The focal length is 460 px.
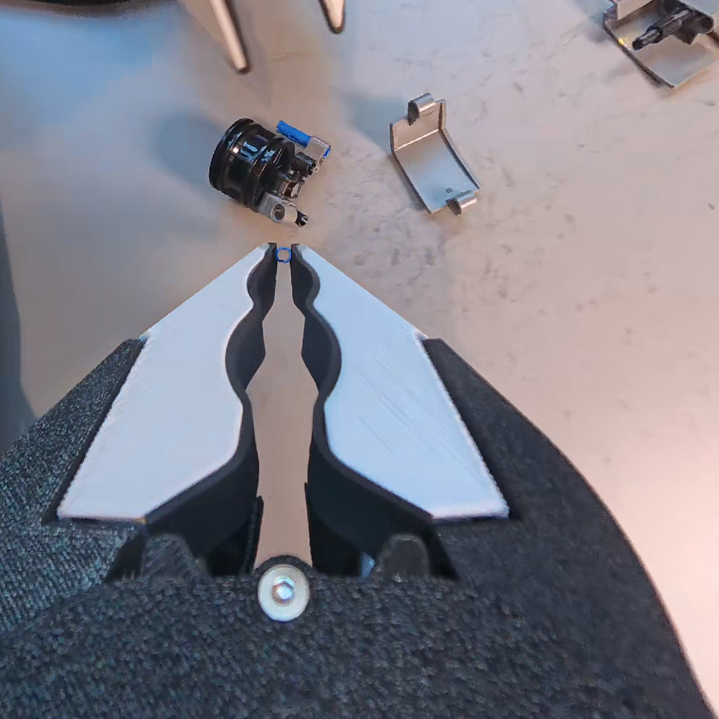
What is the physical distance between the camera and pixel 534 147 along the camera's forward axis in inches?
7.59

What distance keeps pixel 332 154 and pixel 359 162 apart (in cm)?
1.2

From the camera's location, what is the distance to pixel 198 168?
182 mm

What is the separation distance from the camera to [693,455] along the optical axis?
0.620ft

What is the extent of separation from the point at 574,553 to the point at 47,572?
6.7 centimetres

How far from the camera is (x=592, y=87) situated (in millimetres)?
196

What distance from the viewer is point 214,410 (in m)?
0.078

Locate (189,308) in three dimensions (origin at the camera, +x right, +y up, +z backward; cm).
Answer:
(-3.9, 1.2, -9.9)

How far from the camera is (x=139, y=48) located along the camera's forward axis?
0.599 feet

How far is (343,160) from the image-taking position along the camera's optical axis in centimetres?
18.7

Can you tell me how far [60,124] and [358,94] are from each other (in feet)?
0.446

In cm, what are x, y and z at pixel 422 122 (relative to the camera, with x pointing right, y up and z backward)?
(2.5, 9.6, -18.0)

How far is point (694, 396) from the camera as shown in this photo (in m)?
0.191

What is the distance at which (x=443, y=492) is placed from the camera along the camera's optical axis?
0.238 ft

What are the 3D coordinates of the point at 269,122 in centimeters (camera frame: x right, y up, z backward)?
(-4.0, 10.4, -18.5)

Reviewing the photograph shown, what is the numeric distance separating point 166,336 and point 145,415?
0.070 ft
